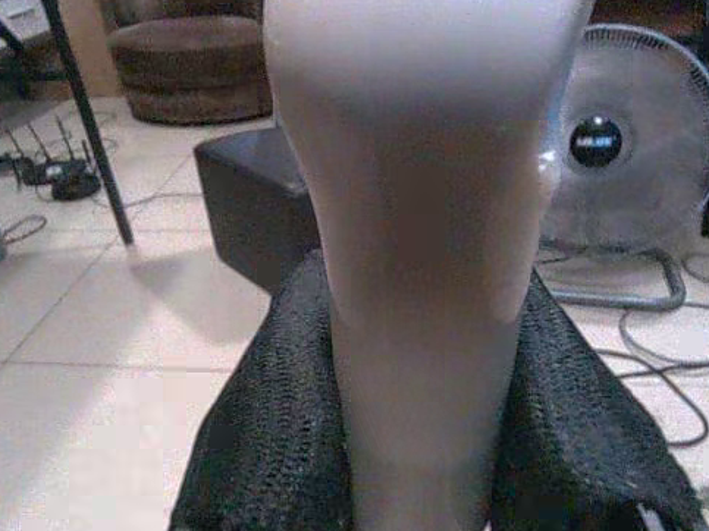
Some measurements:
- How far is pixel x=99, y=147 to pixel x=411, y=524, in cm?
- Looks like 136.2 cm.
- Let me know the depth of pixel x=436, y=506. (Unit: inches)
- Around 2.8 in.
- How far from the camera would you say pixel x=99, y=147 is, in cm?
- 128.1 cm, roughly.
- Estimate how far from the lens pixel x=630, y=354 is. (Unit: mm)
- Approximately 1012 mm.
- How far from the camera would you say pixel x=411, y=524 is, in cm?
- About 7.2 cm from the camera.
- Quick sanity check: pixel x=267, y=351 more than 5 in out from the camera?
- No.
